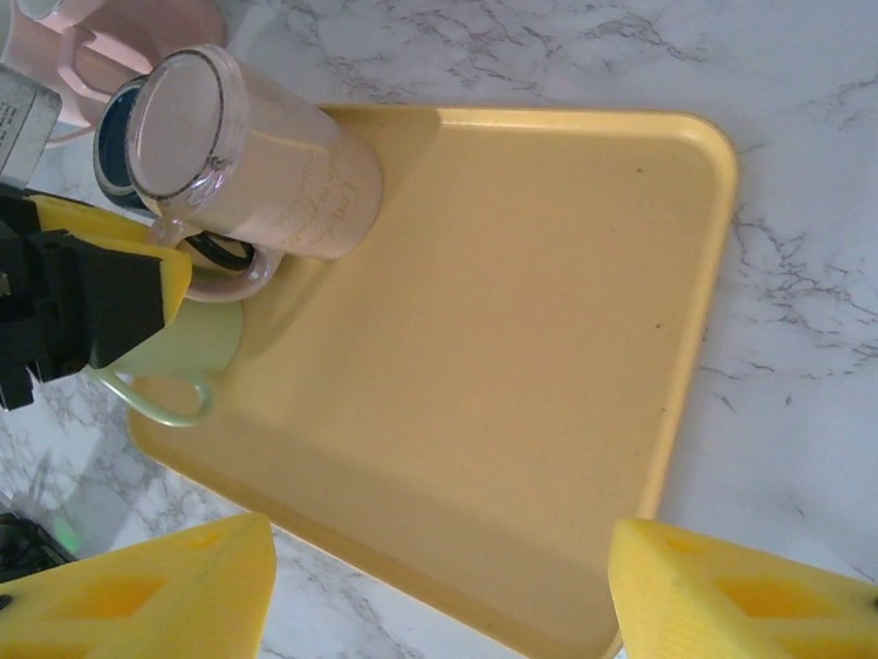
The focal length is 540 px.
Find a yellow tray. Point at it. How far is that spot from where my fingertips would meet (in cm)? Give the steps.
Where the fingertips would meet: at (442, 542), depth ≈ 9.3 cm
Yellow tray: at (549, 345), depth ≈ 27.8 cm
Forward = object depth − fingertip depth = 27.8 − 9.3 = 18.5 cm
Right of the fingertips ≈ 5.6 cm
Down from the fingertips ≈ -3.0 cm
Straight-line distance = √(forward² + right² + down²) = √(18.5² + 5.6² + (-3.0)²) = 19.6 cm
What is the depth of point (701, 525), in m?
0.241
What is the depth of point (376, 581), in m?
0.317
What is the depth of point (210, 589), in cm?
7.0
